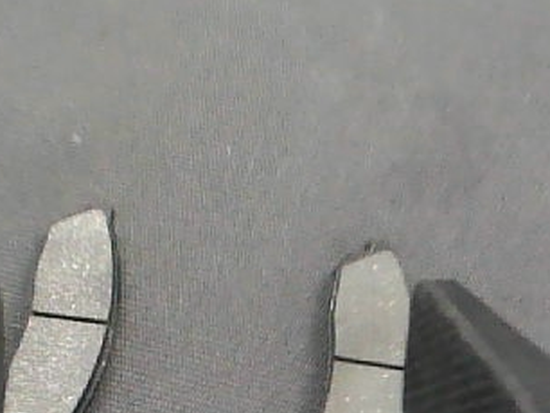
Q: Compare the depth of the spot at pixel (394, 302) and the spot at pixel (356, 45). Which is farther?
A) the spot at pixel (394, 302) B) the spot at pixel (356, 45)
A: B)
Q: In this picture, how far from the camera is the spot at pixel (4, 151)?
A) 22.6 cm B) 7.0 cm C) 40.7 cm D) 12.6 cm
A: C)
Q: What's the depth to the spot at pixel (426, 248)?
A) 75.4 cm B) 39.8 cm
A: B)
